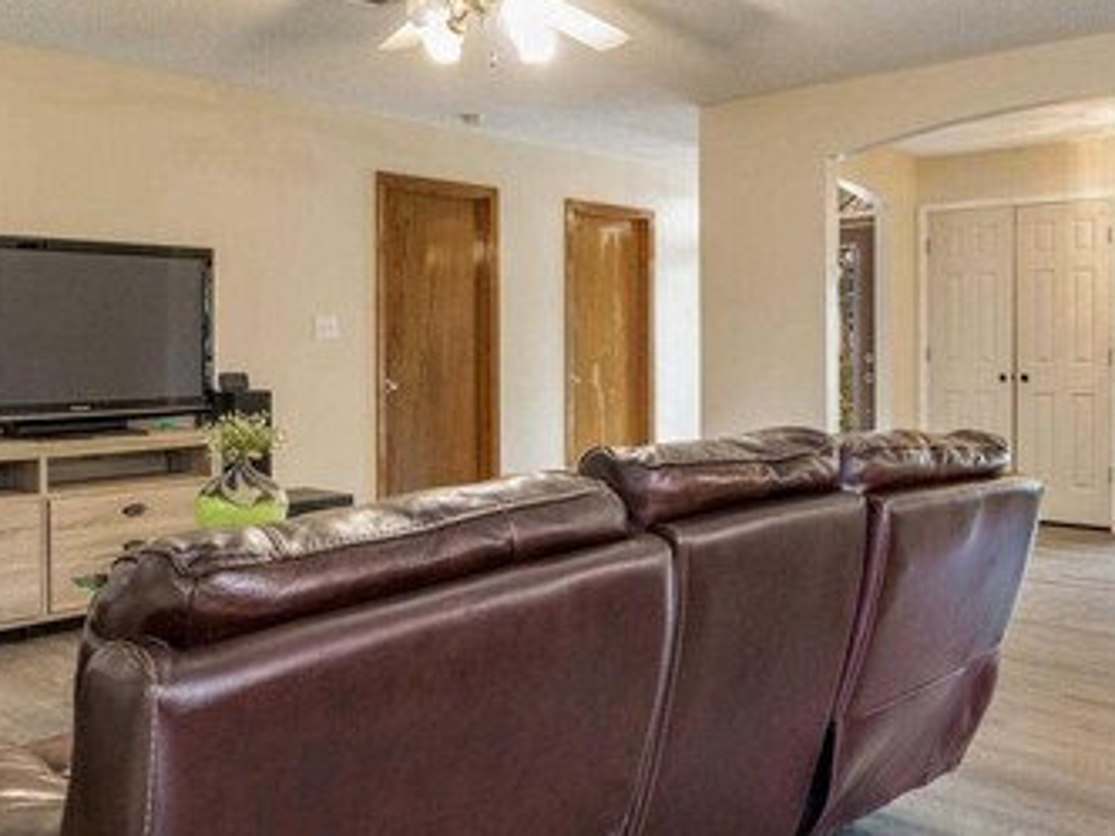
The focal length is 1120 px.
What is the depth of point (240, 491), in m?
3.322
